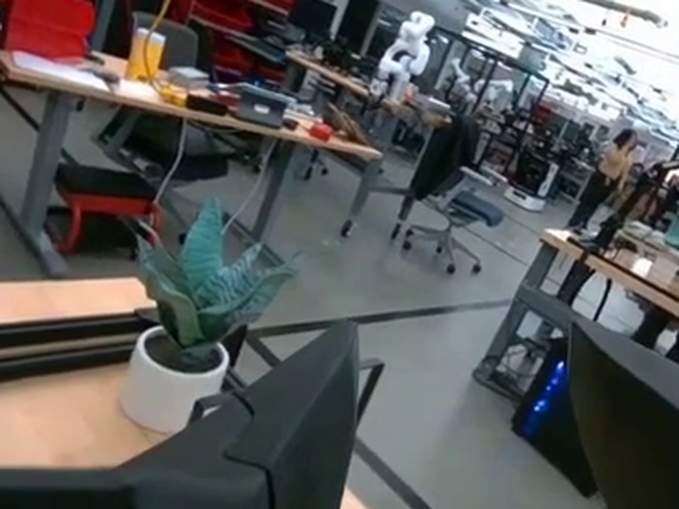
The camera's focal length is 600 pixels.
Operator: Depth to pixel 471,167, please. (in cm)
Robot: That's 438.9 cm.
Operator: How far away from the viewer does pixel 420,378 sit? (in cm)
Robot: 275.8 cm.
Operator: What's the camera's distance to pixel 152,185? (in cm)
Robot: Estimated at 276.6 cm.
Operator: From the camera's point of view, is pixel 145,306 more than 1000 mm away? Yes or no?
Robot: no
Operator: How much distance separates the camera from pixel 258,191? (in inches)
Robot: The depth is 156.3 in.
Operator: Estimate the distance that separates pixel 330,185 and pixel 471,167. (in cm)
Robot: Close to 139.9 cm.
